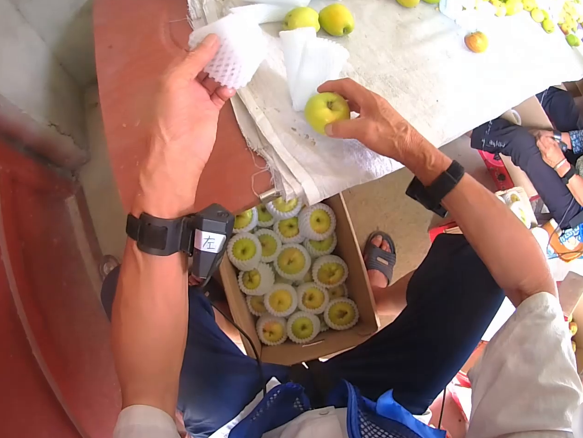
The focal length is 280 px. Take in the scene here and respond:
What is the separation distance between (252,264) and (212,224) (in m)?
0.380

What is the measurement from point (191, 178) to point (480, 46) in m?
0.677

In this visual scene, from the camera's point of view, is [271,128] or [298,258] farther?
[298,258]

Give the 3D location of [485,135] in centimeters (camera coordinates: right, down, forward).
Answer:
(58.8, -25.2, 68.5)

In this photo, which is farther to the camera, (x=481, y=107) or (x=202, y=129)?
(x=481, y=107)

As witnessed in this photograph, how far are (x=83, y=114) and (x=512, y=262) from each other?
49.80 inches

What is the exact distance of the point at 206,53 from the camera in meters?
0.218

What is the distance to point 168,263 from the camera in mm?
250

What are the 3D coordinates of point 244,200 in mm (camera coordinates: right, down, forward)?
(-67, -27, 401)

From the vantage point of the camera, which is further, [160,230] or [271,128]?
[271,128]

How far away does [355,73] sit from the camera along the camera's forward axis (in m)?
0.447

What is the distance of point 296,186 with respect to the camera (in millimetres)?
378

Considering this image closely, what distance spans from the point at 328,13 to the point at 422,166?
0.336m

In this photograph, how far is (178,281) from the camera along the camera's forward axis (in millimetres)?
263

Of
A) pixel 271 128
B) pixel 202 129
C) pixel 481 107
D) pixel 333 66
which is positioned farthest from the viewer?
pixel 481 107

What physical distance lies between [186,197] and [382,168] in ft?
0.961

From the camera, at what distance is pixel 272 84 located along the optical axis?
416 millimetres

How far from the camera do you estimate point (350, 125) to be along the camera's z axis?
32.6cm

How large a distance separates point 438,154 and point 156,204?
0.310 m

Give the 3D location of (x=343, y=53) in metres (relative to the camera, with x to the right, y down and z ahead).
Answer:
(0.069, -0.222, 0.330)

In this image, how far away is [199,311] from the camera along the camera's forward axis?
39.1 cm

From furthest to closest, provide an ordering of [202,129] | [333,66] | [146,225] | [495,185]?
1. [495,185]
2. [333,66]
3. [202,129]
4. [146,225]

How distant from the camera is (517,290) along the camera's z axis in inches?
10.30
